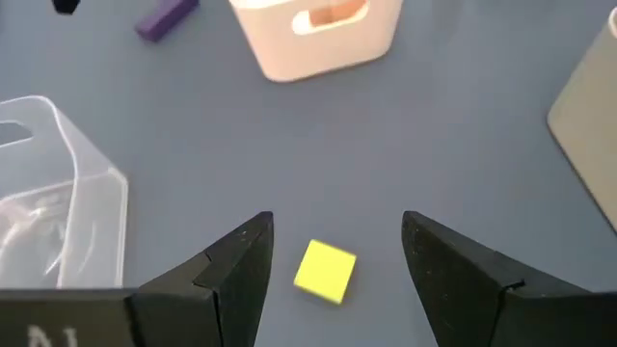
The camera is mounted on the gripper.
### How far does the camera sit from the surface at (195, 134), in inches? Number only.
10.6

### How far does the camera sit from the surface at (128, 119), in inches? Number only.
11.3

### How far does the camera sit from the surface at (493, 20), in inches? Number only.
11.5

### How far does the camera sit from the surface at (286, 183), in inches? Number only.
9.3

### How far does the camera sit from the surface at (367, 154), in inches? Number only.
9.5

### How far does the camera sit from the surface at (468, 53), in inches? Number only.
10.9

